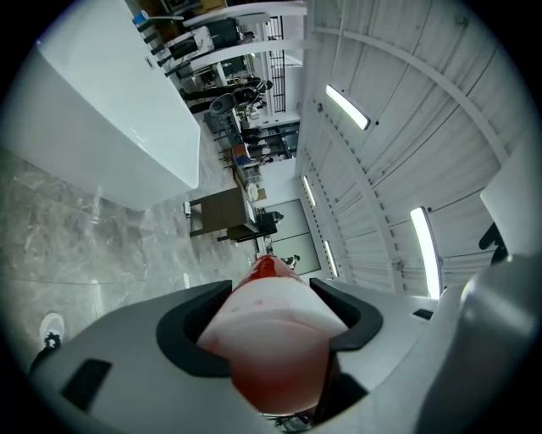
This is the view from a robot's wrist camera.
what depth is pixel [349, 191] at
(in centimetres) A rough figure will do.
259 centimetres
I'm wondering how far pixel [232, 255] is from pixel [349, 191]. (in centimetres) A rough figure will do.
291 centimetres
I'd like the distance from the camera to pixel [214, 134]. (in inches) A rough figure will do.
120 inches
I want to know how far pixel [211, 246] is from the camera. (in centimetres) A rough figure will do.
183 centimetres
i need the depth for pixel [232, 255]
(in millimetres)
2570 millimetres
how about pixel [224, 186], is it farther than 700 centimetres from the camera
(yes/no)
No
